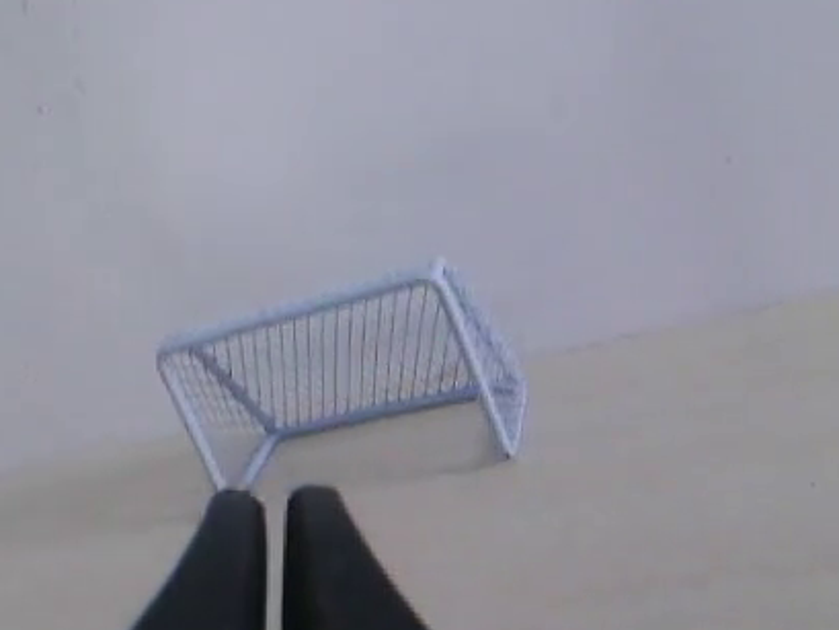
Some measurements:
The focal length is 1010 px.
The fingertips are 25.3 cm off the table.
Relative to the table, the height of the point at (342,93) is 22.6 cm.
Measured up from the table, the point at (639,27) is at 20.1 cm.
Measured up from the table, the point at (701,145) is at 11.8 cm.
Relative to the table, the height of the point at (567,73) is 18.8 cm.
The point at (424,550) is 0.0 cm above the table.
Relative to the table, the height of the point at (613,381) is 0.0 cm.
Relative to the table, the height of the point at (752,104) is 13.4 cm.
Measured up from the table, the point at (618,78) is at 17.5 cm.
